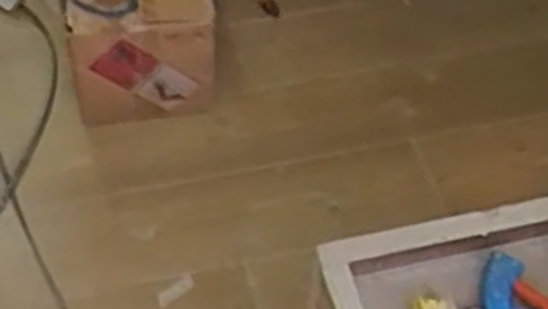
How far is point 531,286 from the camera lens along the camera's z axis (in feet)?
3.876

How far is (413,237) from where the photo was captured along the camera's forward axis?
3.959 feet

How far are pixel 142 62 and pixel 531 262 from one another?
0.792m

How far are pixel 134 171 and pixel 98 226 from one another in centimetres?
12.4

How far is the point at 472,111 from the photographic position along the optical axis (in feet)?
5.732

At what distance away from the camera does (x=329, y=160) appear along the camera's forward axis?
1.719 metres

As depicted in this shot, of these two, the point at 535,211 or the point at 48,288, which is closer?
the point at 535,211

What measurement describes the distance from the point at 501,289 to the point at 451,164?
56.7 centimetres

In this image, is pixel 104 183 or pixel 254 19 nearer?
pixel 104 183

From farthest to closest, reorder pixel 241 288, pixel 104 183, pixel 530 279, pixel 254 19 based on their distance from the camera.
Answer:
pixel 254 19
pixel 104 183
pixel 241 288
pixel 530 279

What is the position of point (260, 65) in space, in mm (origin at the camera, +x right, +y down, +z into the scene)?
(-27, -175, 1876)

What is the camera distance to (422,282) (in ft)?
3.980

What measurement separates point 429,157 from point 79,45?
25.68 inches

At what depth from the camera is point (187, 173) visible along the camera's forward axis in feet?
5.596

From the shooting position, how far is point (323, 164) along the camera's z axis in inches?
67.53

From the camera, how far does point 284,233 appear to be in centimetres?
161.4

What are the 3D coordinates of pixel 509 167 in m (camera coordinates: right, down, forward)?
(0.423, 0.022, 1.742)

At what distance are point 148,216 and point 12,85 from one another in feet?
1.332

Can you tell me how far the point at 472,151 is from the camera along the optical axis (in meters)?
1.722

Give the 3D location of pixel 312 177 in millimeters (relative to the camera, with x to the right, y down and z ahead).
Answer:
(67, 40, 1696)

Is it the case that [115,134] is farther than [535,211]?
Yes

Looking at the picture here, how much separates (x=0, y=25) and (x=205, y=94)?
18.52 inches

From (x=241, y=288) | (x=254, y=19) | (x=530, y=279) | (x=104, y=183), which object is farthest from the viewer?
(x=254, y=19)
